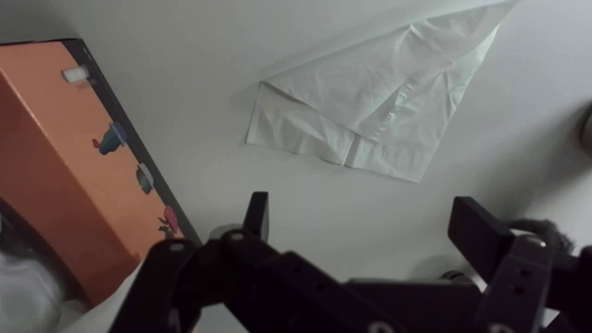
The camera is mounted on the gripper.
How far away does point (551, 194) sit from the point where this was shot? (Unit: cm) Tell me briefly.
Roughly 44 centimeters.

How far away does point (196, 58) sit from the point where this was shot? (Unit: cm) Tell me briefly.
Roughly 30 centimeters.

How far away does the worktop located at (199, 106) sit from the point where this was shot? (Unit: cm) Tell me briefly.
Roughly 32 centimeters.

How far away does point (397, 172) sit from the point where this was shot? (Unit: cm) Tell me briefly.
Roughly 38 centimeters.

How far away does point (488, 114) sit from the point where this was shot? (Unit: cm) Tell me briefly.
Roughly 37 centimeters.

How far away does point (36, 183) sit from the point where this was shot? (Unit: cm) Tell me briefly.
Roughly 20 centimeters.

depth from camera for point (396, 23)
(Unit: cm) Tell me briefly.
I'd estimate 32 centimeters.

